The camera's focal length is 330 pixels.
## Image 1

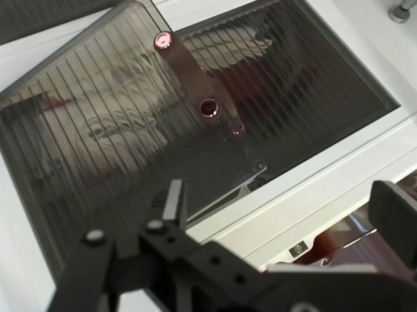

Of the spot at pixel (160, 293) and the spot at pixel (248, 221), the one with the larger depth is the spot at pixel (248, 221).
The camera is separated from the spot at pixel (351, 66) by 15.7 inches.
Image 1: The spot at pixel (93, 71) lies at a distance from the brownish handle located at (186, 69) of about 4.1 inches.
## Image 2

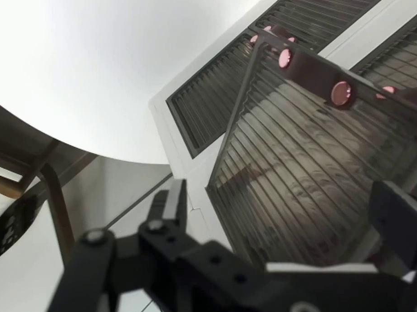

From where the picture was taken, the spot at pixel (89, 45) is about 23.2 inches away.
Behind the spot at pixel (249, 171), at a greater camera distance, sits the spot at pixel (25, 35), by 6.4 inches.
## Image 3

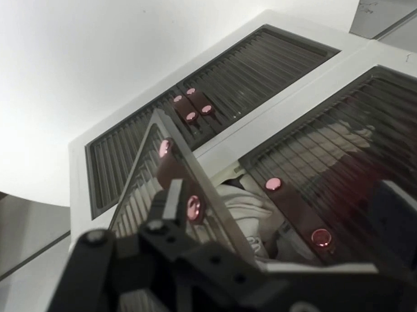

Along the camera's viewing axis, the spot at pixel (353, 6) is 28.1 inches out.
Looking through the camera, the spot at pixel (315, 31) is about 19.5 inches away.
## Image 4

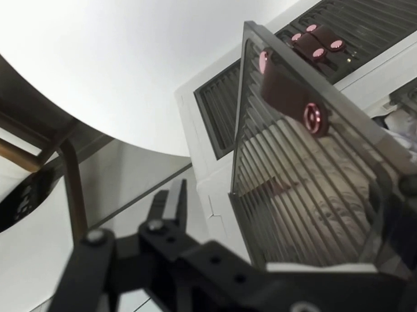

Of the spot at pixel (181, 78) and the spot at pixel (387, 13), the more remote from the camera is the spot at pixel (181, 78).
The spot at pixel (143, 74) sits 24.2 inches from the camera.
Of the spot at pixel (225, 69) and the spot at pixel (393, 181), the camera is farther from the spot at pixel (225, 69).
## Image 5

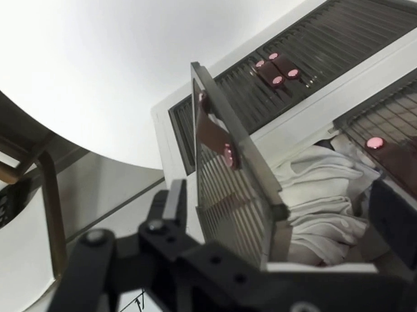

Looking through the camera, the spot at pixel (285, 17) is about 25.2 inches away.
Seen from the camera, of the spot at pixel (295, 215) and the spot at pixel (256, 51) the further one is the spot at pixel (256, 51).
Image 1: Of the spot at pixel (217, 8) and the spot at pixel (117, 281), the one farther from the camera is the spot at pixel (217, 8).
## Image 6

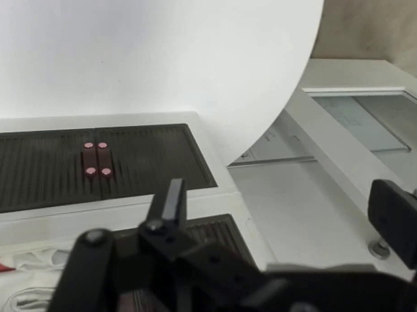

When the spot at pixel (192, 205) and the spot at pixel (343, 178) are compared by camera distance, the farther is the spot at pixel (343, 178).
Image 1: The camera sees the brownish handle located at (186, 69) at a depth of 14.9 inches.
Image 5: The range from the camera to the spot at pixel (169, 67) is 25.5 inches.
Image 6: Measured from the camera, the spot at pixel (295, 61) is 30.4 inches away.
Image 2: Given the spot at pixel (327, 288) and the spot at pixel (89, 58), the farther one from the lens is the spot at pixel (89, 58).
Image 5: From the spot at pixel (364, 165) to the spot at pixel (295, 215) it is 4.2 inches.
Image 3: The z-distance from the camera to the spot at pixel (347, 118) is 14.3 inches.
